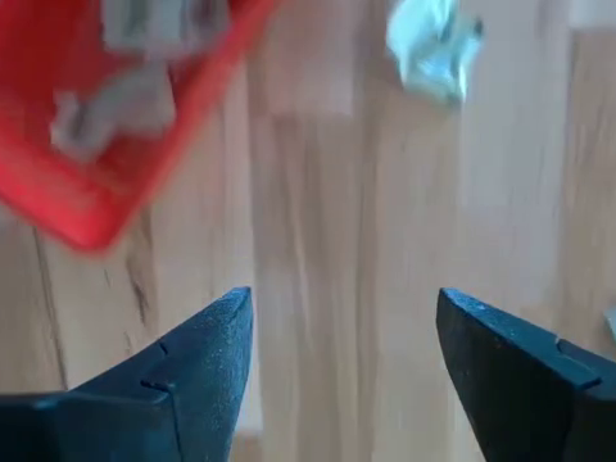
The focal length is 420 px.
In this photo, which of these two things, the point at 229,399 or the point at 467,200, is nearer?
the point at 229,399

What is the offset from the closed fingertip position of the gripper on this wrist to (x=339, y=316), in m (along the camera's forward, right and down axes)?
(0.079, 0.003, 0.019)

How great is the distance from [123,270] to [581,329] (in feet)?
0.68

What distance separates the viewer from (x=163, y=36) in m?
0.15

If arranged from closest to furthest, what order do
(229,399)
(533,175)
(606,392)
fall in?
1. (606,392)
2. (229,399)
3. (533,175)

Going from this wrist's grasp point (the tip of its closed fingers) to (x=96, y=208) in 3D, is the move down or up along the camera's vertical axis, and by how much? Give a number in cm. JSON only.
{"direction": "up", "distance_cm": 2.7}

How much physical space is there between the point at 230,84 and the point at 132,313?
11.1cm

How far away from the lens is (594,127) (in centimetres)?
17.6

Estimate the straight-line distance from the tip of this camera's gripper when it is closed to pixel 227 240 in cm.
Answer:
9.0

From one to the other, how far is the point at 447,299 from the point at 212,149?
0.12m

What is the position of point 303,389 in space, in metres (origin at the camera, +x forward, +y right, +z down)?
(0.193, -0.002, 0.073)

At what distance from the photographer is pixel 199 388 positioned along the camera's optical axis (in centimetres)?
6.8

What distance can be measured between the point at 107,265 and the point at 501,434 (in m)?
0.17

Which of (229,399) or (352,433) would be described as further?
(352,433)

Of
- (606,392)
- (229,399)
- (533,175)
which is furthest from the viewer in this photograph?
(533,175)

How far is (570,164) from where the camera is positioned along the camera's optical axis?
178 millimetres

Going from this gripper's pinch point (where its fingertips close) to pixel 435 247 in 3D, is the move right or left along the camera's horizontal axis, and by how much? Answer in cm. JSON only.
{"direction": "right", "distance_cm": 4.5}

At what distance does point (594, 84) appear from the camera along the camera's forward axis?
0.569 ft

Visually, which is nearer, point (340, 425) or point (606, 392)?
point (606, 392)

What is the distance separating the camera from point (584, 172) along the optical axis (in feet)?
0.58

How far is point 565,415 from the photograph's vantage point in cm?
6.1

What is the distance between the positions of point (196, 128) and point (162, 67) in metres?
0.03

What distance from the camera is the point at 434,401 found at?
0.632 feet

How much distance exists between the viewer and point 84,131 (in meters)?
0.17

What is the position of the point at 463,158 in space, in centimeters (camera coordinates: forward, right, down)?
(17.8, 6.7, -3.1)

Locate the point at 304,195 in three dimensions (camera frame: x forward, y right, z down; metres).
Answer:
(0.181, -0.001, -0.015)

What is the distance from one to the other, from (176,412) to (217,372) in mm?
17
